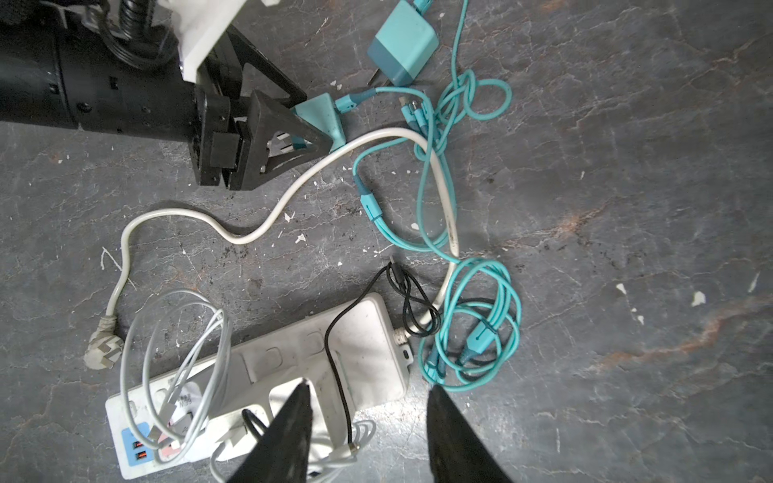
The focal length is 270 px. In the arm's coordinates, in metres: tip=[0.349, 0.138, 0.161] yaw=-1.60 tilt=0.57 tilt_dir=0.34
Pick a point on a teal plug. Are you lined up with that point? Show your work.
Teal plug: at (404, 46)
Spot straight below the gripper: (404, 315)
Error right in the picture ~ 0.005 m
Error up in the picture ~ 0.203 m
Picture right, in the arm's axes = (cos(yaw), sin(yaw)) = (cos(-1.60), sin(-1.60)) = (-0.029, -1.000)
Picture up, in the arm's axes = (-sin(yaw), cos(yaw)) = (1.000, -0.029)
Move = error right * picture right + error up * picture up = 0.005 * (-0.029, -1.000) + 0.203 * (1.000, -0.029) = (0.203, -0.011) m
New position = tip + move = (0.349, 0.138) + (0.203, -0.011) = (0.552, 0.127) m
Length of the move = sqrt(0.203**2 + (-0.011)**2) = 0.203 m
Lined up (within 0.02 m)? 0.203 >= 0.02, so no
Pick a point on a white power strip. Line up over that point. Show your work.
White power strip: at (277, 359)
Spot straight below the gripper: (404, 315)
Error right in the picture ~ -0.108 m
Error up in the picture ~ -0.036 m
Picture right, in the arm's axes = (cos(yaw), sin(yaw)) = (cos(-1.60), sin(-1.60)) = (-0.029, -1.000)
Picture up, in the arm's axes = (-sin(yaw), cos(yaw)) = (1.000, -0.029)
Move = error right * picture right + error up * picture up = -0.108 * (-0.029, -1.000) + (-0.036) * (1.000, -0.029) = (-0.033, 0.109) m
New position = tip + move = (0.349, 0.138) + (-0.033, 0.109) = (0.316, 0.247) m
Length of the move = sqrt((-0.033)**2 + 0.109**2) = 0.114 m
Lined up to begin with (within 0.02 m)? 0.114 >= 0.02, so no
